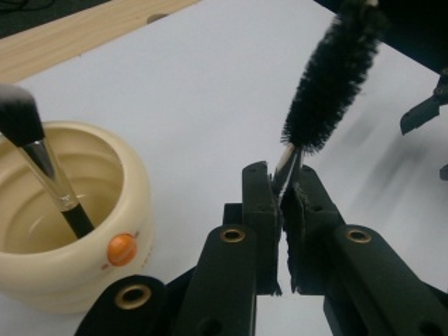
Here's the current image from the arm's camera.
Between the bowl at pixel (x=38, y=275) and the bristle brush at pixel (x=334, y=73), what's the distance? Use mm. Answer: Close to 158mm.
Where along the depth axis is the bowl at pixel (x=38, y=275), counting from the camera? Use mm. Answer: Estimated at 152mm.
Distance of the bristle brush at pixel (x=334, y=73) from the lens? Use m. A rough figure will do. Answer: The depth is 0.07m.
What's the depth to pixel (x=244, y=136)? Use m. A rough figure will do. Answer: Looks like 0.34m.
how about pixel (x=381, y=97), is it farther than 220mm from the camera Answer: yes
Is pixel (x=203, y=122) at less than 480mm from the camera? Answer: yes
